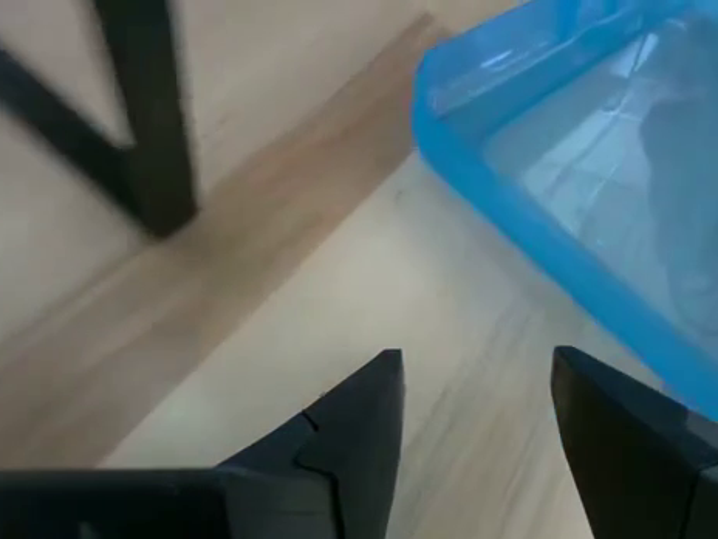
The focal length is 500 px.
* **alignment offset from the tool axis to the lid at (672, 233):** 3 inches right; 1 inch up
* **distance from camera to the lid at (672, 233):** 6 inches
